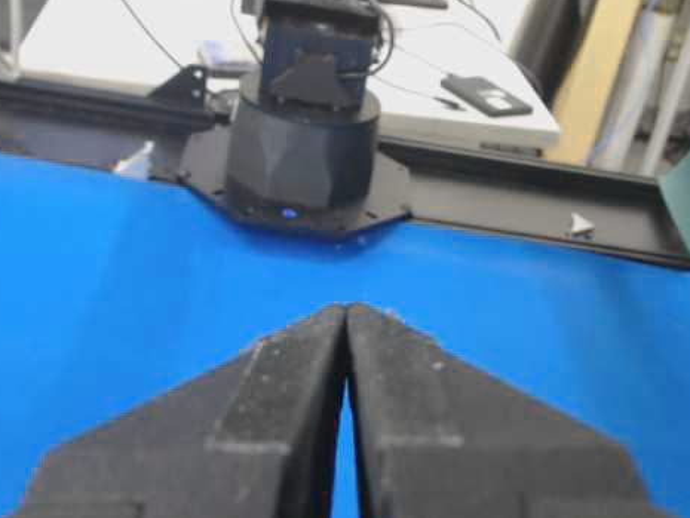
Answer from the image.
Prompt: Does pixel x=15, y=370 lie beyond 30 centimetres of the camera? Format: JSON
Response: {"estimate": true}

